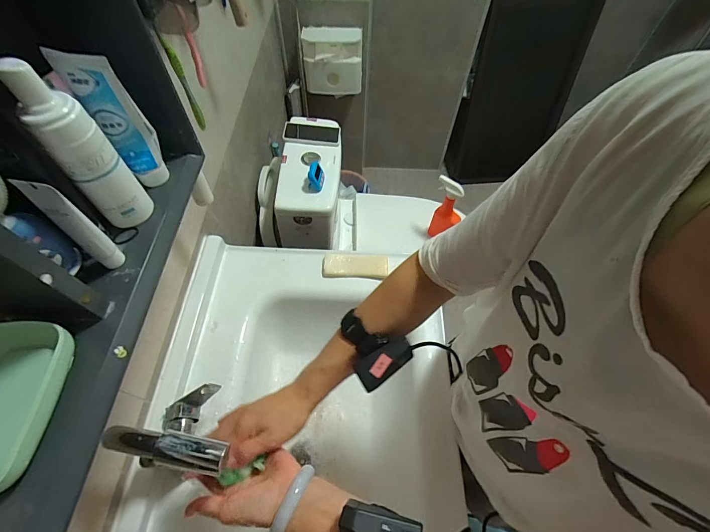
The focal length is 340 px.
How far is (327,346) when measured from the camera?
42.8 cm

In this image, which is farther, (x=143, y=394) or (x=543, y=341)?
(x=143, y=394)

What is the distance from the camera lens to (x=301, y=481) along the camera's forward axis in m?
0.359

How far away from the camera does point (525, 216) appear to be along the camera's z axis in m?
0.284

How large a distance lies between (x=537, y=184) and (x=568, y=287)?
84 mm

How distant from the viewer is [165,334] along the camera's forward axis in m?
0.592

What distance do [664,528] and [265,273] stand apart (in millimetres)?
668

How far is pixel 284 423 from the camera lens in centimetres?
39.8

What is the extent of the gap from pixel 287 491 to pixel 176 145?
41.2 cm

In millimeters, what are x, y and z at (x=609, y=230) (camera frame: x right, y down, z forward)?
(171, -24, 231)

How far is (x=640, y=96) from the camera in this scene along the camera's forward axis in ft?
0.696

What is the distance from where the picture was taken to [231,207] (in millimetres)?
912

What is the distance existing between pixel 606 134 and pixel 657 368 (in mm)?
149

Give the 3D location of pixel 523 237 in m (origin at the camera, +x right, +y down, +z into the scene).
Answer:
(0.143, -0.024, 0.291)

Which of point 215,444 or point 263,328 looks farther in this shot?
point 263,328

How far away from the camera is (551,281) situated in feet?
0.943

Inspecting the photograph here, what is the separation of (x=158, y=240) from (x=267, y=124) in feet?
3.192

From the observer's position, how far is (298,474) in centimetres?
37.0

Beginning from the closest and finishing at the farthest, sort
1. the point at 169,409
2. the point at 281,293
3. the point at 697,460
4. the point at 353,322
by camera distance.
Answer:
the point at 697,460 → the point at 353,322 → the point at 169,409 → the point at 281,293

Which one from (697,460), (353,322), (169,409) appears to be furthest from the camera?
(169,409)

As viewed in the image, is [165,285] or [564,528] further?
[165,285]

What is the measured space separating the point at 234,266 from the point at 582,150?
65.0 cm

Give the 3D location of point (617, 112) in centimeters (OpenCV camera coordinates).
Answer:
(16.8, -9.8, 22.0)
